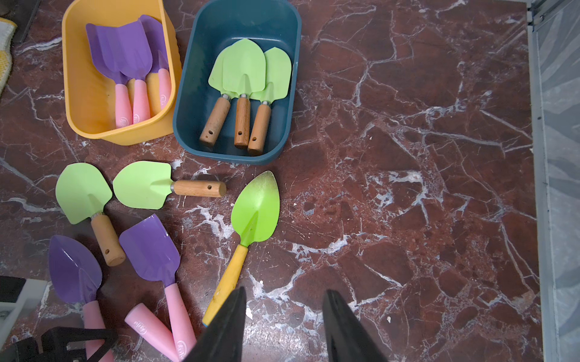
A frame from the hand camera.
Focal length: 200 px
**Question:** Gripper needs to go left or right to reach the purple scoop located at column 146, row 242?
**Answer:** left

**Question:** depth from camera for the purple scoop located at column 146, row 242
[centimetres]
**Answer:** roughly 31 cm

